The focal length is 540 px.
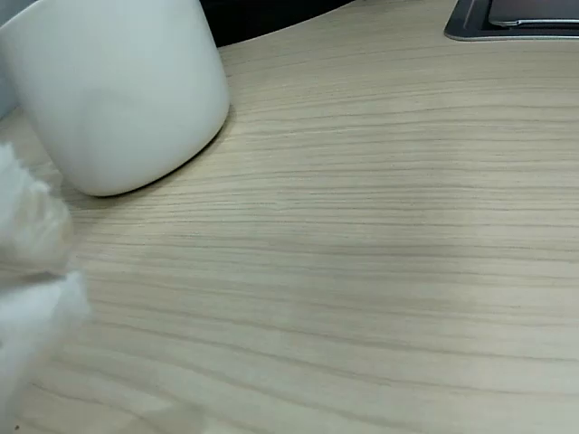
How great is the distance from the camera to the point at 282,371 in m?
0.107

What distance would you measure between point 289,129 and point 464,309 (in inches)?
4.33

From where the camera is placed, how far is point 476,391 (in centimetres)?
8.8

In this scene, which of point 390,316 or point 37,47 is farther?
point 37,47

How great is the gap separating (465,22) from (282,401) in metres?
0.201

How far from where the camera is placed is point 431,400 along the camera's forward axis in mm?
90

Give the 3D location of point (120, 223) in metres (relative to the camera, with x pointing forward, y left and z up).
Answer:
(0.179, 0.068, 0.002)

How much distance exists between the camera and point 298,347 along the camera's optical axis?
0.362ft

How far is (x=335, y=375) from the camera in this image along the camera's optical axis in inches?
4.00

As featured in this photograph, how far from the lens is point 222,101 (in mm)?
205

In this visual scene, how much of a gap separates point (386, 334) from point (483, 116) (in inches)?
3.43

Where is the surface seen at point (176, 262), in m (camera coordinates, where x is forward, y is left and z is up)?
(0.149, 0.039, -0.009)

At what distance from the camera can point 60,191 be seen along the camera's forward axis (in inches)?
9.00

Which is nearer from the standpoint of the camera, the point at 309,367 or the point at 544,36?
the point at 309,367

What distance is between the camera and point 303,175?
164 mm

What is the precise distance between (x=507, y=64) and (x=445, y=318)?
0.123m

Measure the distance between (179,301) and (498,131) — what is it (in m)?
0.103

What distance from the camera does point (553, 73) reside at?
0.553ft

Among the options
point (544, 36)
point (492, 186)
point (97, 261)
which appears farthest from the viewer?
point (544, 36)

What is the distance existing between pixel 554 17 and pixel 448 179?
12.9 cm

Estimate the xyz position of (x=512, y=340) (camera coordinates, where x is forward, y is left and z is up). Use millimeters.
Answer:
(94, -37, -21)

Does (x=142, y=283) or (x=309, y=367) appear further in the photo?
(x=142, y=283)

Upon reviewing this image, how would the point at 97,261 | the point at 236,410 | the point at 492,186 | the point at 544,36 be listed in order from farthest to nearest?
the point at 544,36 > the point at 97,261 > the point at 492,186 > the point at 236,410
